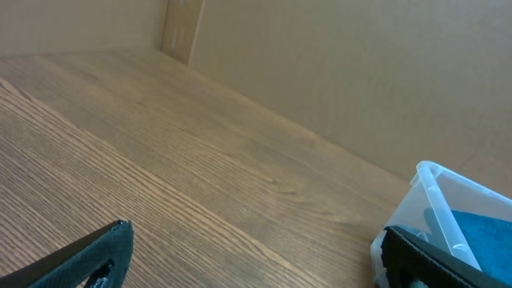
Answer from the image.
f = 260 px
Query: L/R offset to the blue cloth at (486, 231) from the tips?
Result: 22.7 centimeters to the right, roughly.
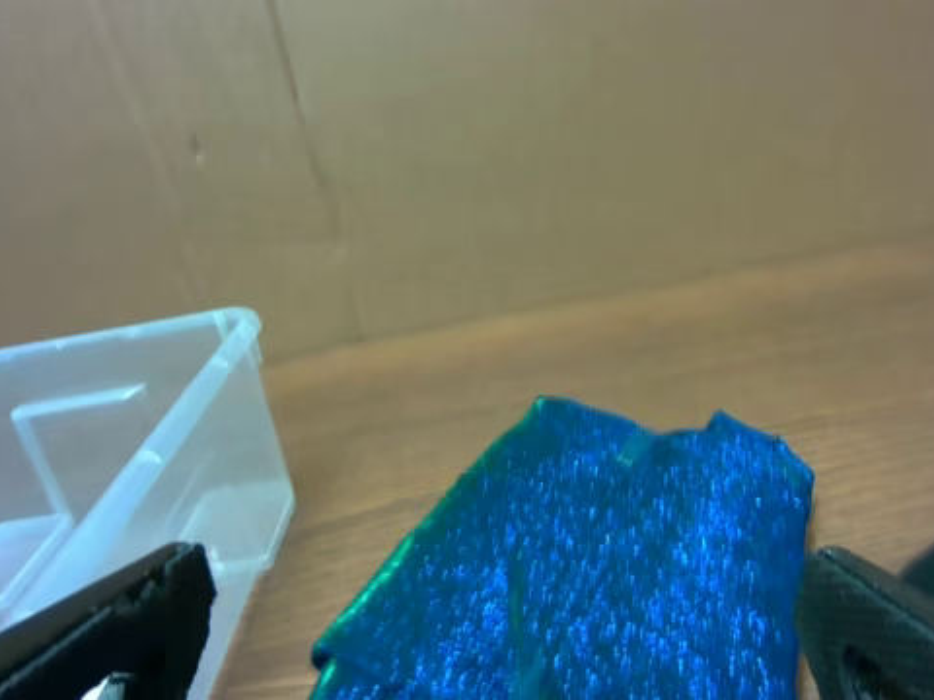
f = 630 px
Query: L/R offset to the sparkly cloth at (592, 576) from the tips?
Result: 4.0 centimeters to the right, roughly.
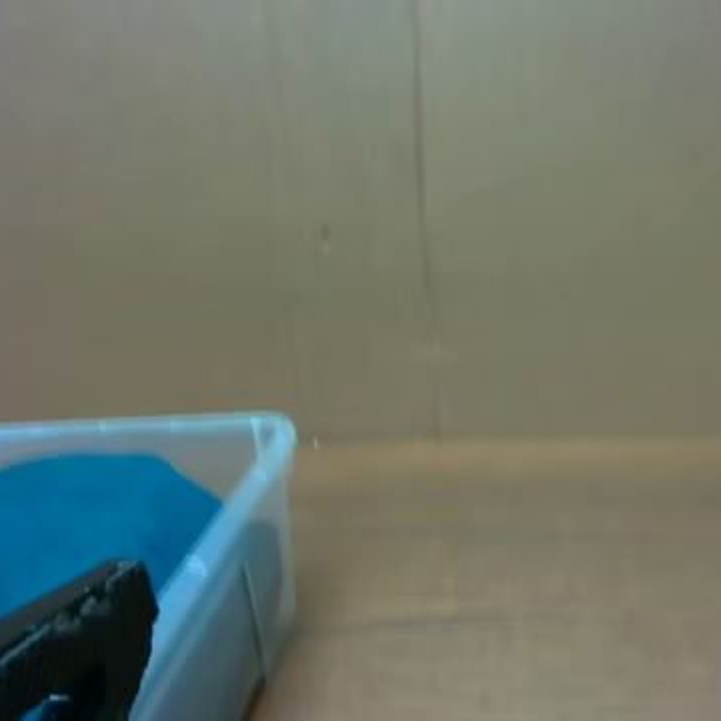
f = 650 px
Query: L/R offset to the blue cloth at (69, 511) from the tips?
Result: 20.7 centimeters to the left, roughly.
